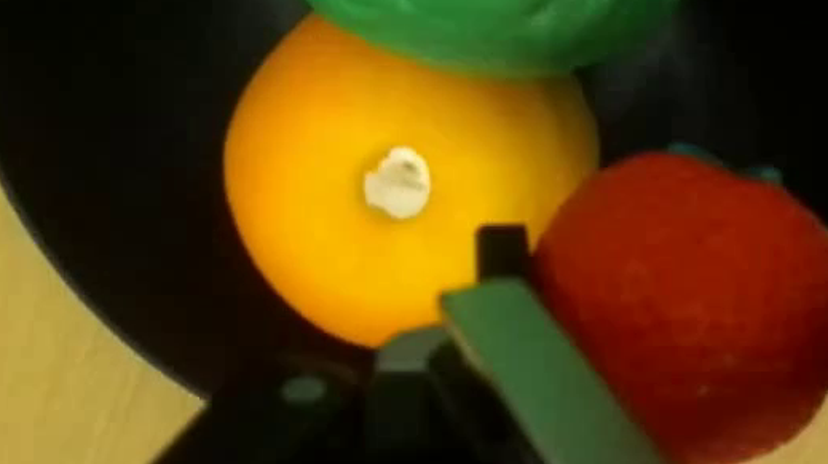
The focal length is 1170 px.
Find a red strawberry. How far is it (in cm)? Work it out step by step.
Pixel: (691, 270)
Opposite edges: (608, 169), (808, 420)
Size in pixels = √((808 - 608)² + (420 - 169)²) = 321 px
Actual size ≈ 3.9 cm
Depth = focal length × actual size / size in pixels = 1170 × 3.9 / 321 = 14.2 cm
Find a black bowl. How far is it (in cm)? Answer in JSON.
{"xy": [123, 3], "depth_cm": 24.8}
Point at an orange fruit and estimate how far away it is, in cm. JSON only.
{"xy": [393, 155], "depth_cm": 21.5}
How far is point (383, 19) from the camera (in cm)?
18.1
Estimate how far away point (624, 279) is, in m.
0.137
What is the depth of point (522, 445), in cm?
10.1
